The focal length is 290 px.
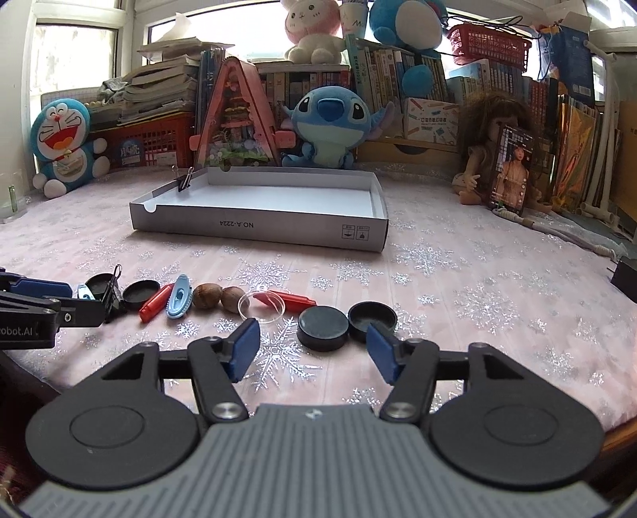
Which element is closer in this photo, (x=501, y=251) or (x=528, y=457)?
(x=528, y=457)

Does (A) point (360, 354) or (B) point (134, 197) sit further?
(B) point (134, 197)

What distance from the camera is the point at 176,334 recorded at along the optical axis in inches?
6.91

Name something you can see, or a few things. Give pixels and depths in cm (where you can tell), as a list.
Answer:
- black round lid (323, 327): 18.1 cm
- doll (478, 159): 48.9 cm
- upturned black cap (372, 317)
- small binder clip (184, 181): 41.9 cm
- black block (625, 279)
- clear dish (261, 305)

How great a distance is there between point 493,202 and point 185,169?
63.6 centimetres

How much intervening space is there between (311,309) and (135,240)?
0.761ft

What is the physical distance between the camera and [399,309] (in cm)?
21.2

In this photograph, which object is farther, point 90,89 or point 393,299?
point 90,89

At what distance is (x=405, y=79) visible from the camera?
1.804ft

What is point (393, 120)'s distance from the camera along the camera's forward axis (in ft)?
1.910

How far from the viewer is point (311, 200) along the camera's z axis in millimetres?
427

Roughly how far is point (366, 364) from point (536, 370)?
121 mm

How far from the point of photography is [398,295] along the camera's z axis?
228 millimetres

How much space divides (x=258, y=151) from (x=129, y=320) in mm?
424

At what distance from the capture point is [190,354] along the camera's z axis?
0.080 m

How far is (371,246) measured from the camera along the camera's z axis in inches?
11.31

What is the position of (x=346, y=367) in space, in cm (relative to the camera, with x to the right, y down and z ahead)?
(1.8, 6.6, 16.3)

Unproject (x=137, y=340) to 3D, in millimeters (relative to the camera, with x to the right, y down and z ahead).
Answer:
(-118, 58, 166)
